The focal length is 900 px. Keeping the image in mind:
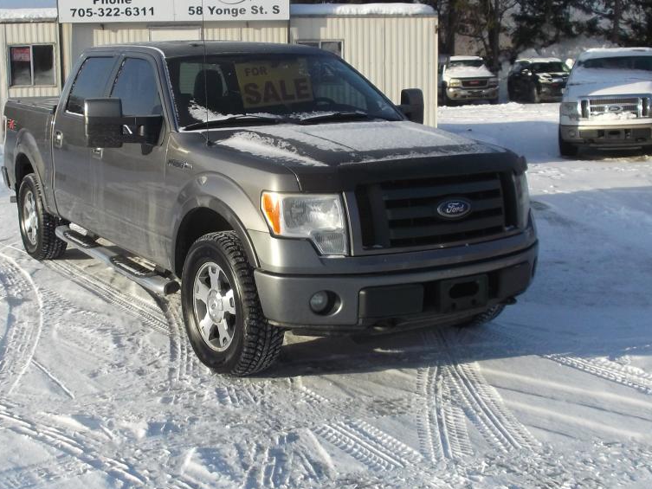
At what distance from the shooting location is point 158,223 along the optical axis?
5.58 meters

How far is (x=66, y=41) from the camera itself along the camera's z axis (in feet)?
59.7

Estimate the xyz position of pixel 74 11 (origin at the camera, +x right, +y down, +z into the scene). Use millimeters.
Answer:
(-5128, -4750, 17905)

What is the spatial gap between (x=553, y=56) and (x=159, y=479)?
3844cm

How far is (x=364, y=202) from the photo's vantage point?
4.53 meters

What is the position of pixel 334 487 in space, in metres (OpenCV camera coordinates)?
(0.03, 1.01, 3.84)

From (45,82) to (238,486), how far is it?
53.3 ft

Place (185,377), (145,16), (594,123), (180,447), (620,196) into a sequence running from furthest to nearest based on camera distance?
(145,16)
(594,123)
(620,196)
(185,377)
(180,447)

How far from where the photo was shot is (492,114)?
2379 cm

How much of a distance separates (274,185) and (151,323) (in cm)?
203

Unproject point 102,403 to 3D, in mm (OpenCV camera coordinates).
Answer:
(-1163, 827, 4709)

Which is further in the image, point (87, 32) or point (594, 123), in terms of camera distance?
point (87, 32)

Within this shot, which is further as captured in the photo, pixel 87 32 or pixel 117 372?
pixel 87 32

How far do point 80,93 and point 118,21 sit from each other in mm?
11863

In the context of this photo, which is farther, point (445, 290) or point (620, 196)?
point (620, 196)

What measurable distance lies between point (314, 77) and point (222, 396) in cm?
238

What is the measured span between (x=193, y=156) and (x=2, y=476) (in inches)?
81.8

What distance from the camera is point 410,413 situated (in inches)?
182

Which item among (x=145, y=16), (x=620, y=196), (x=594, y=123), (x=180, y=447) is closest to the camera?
(x=180, y=447)

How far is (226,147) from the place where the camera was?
5.05 m

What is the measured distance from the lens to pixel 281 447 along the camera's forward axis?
166 inches

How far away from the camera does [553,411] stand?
4.63 meters

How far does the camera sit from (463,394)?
487cm
